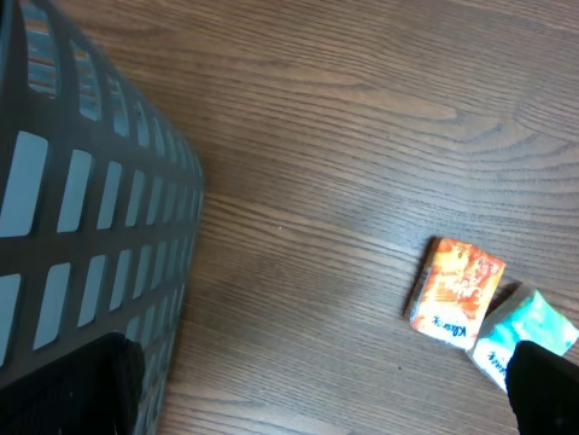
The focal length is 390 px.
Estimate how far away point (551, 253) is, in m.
0.33
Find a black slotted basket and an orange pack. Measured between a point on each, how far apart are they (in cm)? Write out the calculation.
Black slotted basket: pixel (69, 180), depth ≈ 11.9 cm
Orange pack: pixel (460, 278), depth ≈ 30.3 cm
Offset in the image plane ≈ 19.3 cm
Depth offset = 30.3 − 11.9 = 18.4 cm
Distance = √(offset in the image plane² + depth offset²) = √(19.3² + 18.4²) = 26.7 cm
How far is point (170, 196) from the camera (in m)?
0.23
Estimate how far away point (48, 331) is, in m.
0.12
